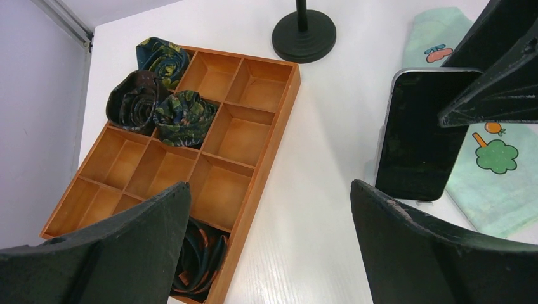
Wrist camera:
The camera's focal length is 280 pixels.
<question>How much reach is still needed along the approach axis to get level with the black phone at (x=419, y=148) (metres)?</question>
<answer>0.086</answer>
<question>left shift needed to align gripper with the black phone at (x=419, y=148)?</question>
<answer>No.</answer>
